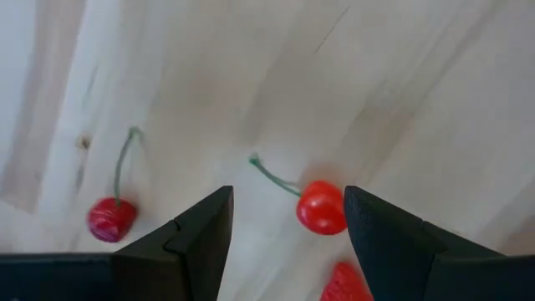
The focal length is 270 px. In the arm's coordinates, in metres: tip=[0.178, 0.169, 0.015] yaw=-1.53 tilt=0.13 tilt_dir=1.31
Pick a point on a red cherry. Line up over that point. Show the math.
Red cherry: pixel (322, 207)
Where the gripper would land: (297, 174)
Error right in the image ~ 0.013 m
Error up in the image ~ -0.009 m
Image right, in the arm's axes = (cos(yaw), sin(yaw)) = (cos(-1.53), sin(-1.53)) = (0.041, -0.999)
Image up, in the arm's axes = (-sin(yaw), cos(yaw)) = (0.999, 0.041)
Move = error right * image right + error up * image up = 0.013 * (0.041, -0.999) + (-0.009) * (0.999, 0.041) = (-0.008, -0.013) m
New position = tip + move = (0.178, 0.169) + (-0.008, -0.013) = (0.170, 0.156) m
Length of the move = sqrt((-0.008)**2 + (-0.013)**2) = 0.015 m
Lined up before moving (within 0.02 m)? 0.015 < 0.02, so yes
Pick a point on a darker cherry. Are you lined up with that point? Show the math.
Darker cherry: pixel (112, 219)
Where the gripper would land: (297, 174)
Error right in the image ~ -0.094 m
Error up in the image ~ -0.023 m
Image right, in the arm's axes = (cos(yaw), sin(yaw)) = (cos(-1.53), sin(-1.53)) = (0.041, -0.999)
Image up, in the arm's axes = (-sin(yaw), cos(yaw)) = (0.999, 0.041)
Move = error right * image right + error up * image up = -0.094 * (0.041, -0.999) + (-0.023) * (0.999, 0.041) = (-0.027, 0.093) m
New position = tip + move = (0.178, 0.169) + (-0.027, 0.093) = (0.151, 0.262) m
Length of the move = sqrt((-0.027)**2 + 0.093**2) = 0.097 m
Lined up (within 0.02 m)? 0.097 >= 0.02, so no
